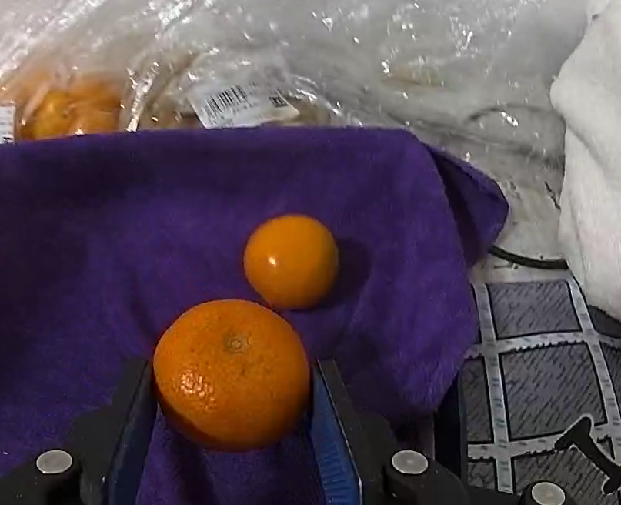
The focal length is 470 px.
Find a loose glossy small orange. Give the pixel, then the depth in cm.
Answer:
(292, 261), 16.3 cm

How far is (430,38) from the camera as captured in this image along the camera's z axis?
26.4 centimetres

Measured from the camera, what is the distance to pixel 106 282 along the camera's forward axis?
18.8cm

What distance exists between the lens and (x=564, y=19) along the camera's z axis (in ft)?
0.919

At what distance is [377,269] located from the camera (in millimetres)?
182

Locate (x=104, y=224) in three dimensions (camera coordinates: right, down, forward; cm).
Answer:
(-9.9, -1.4, 21.3)

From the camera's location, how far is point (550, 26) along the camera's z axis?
262mm

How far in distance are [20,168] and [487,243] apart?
0.778 ft

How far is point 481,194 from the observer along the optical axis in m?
0.196

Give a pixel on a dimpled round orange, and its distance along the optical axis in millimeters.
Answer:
(231, 386), 101 millimeters

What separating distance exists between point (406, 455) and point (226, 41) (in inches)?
9.69

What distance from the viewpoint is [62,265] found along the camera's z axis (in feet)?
0.643

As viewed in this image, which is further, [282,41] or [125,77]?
[125,77]

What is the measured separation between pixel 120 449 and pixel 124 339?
3.79 inches

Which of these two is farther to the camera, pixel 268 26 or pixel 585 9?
pixel 585 9

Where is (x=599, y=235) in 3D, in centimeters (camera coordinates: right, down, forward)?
(11.4, -0.6, 16.1)

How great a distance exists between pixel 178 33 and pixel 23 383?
0.225 m

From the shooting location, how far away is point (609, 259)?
0.155 meters

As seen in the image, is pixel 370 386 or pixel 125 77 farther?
pixel 125 77
